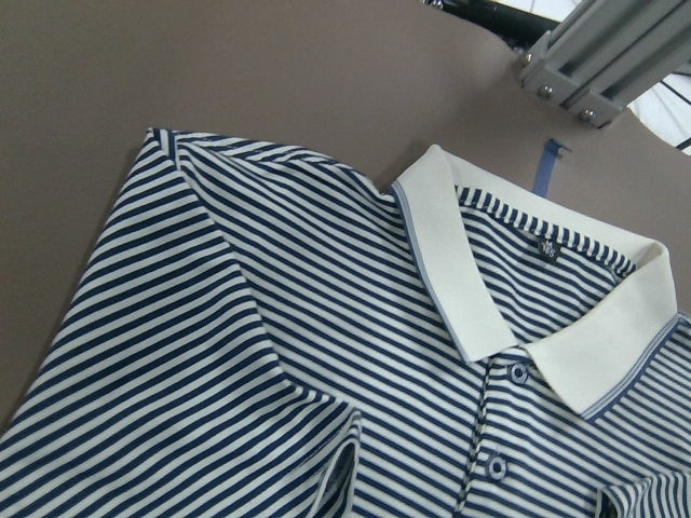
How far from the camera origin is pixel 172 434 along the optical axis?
0.20 metres

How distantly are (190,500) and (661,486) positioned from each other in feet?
0.78

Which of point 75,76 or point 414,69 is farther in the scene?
point 414,69

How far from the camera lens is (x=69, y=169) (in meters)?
0.23

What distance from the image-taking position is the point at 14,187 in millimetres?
218

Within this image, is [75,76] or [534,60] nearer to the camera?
[75,76]

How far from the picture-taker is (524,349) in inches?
10.28

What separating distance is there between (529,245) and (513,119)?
0.284 ft

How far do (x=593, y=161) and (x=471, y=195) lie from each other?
0.11 m

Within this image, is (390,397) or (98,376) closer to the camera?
(98,376)

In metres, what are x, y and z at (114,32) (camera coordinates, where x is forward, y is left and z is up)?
(0.256, 0.118, 0.117)

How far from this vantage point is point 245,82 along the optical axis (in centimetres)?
27.0

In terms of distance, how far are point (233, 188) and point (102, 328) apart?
3.39 inches

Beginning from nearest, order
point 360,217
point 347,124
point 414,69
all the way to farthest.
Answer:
1. point 360,217
2. point 347,124
3. point 414,69

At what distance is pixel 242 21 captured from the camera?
0.926 feet

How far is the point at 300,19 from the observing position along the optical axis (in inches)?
11.61

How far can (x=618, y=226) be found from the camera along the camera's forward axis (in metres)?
0.32

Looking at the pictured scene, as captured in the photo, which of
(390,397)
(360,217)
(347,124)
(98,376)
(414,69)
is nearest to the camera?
(98,376)

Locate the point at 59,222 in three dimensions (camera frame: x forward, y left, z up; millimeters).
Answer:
(219, 125, 17)

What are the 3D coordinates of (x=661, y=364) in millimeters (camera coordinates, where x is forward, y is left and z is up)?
(292, -184, -60)

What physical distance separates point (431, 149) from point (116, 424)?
20.4cm

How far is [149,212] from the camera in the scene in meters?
0.23

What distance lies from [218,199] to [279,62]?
9.4 cm
